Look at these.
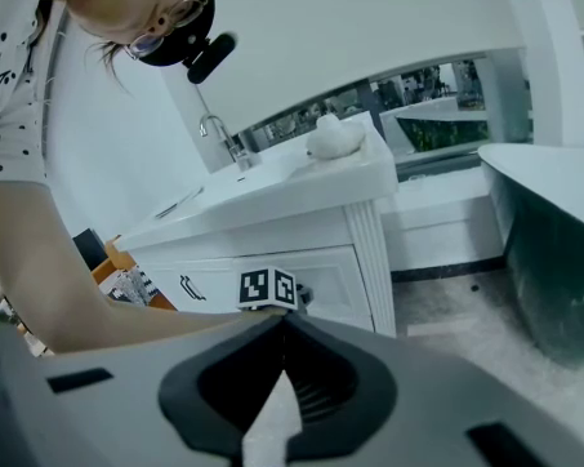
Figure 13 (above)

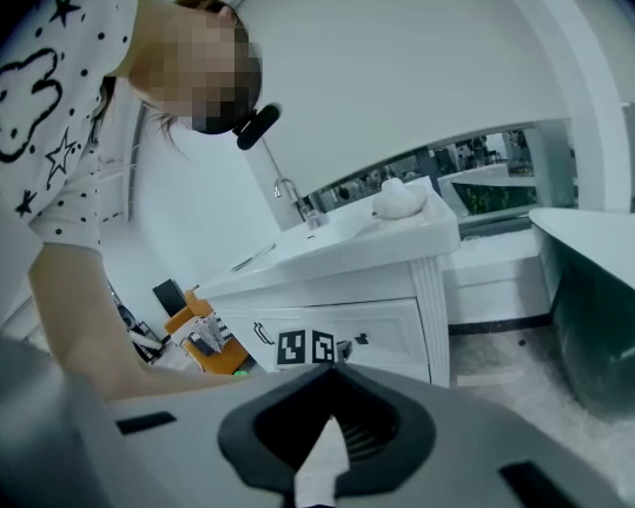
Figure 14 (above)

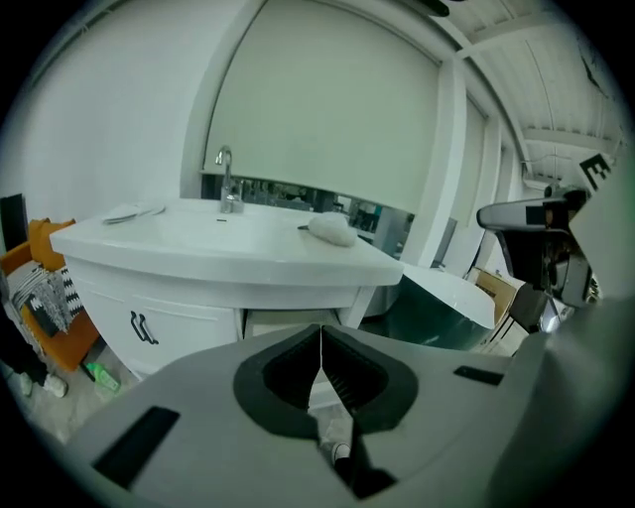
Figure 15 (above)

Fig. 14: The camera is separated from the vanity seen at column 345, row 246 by 0.283 m.
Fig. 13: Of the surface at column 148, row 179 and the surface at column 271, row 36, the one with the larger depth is the surface at column 148, row 179.
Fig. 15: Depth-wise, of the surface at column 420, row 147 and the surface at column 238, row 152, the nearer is the surface at column 238, row 152.
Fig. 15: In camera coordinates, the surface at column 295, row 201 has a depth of 1.356 m.
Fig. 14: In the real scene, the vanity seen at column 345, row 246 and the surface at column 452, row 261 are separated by 0.732 m, point to point.
